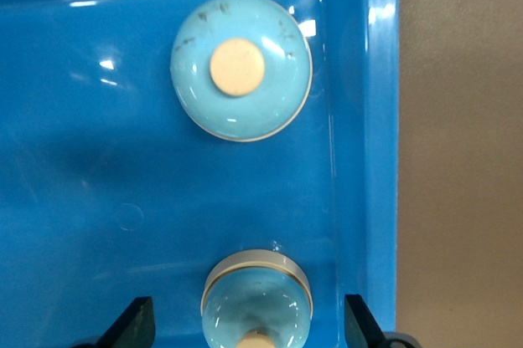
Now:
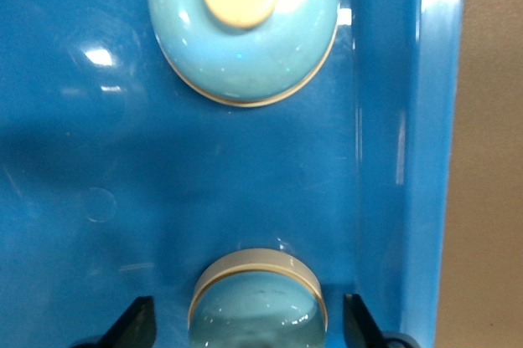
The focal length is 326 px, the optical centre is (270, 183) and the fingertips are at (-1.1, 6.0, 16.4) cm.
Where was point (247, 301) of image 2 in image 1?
[248, 291]
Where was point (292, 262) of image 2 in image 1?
[285, 260]
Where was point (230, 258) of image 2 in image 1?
[235, 257]
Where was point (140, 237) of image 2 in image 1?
[160, 242]
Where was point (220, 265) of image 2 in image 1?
[226, 263]
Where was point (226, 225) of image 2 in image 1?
[231, 231]
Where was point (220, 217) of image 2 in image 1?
[225, 225]
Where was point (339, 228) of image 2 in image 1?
[321, 231]
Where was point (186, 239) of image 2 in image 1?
[198, 243]
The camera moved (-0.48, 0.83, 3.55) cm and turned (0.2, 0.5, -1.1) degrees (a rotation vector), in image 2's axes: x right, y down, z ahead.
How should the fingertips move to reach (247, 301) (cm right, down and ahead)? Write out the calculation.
Same point in image 1: (248, 291)
Lens distortion: small
Without the rotation = (248, 291) rotated by (-0.2, -0.5, 1.1) degrees = (243, 292)
Shift in y = 292 - 301 = -9 px, too small to triangulate
Estimated depth ≈ 12.5 cm
Right of the camera = (x - centre x) · depth / focal length = (247 - 270) · 12.5 / 326 = -0.9 cm
Down from the camera = (y - centre y) · depth / focal length = (301 - 183) · 12.5 / 326 = 4.5 cm
Offset = (right, down, depth) - fingertips = (-0.9, 4.5, 12.5) - (-1.1, 6.0, 16.4) = (0.2, -1.5, -3.9) cm
Would closing now pinch that exact spot? no
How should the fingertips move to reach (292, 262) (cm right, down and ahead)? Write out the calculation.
Same point in image 1: (285, 260)
Lens distortion: small, but the point shifts too little to triangulate reliably
Estimated depth ≈ 14.5 cm
Right of the camera = (x - centre x) · depth / focal length = (292 - 270) · 14.5 / 326 = 1.0 cm
Down from the camera = (y - centre y) · depth / focal length = (262 - 183) · 14.5 / 326 = 3.5 cm
Offset = (right, down, depth) - fingertips = (1.0, 3.5, 14.5) - (-1.1, 6.0, 16.4) = (2.1, -2.5, -1.9) cm
Would closing now pinch that exact spot? no
